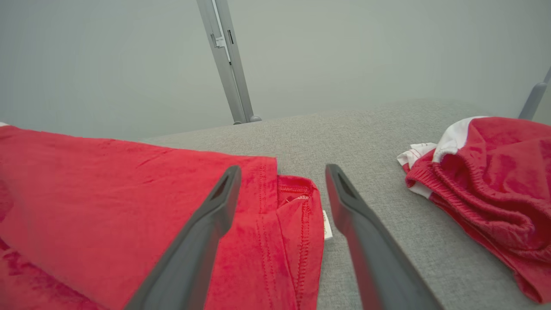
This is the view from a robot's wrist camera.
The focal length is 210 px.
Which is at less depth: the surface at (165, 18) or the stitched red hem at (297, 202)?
stitched red hem at (297, 202)
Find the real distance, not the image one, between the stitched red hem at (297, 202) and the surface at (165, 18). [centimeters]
61.6
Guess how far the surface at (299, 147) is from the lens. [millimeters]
294
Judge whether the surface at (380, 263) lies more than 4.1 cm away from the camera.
yes
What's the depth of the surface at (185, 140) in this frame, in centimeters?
37.8
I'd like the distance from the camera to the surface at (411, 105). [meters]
0.368
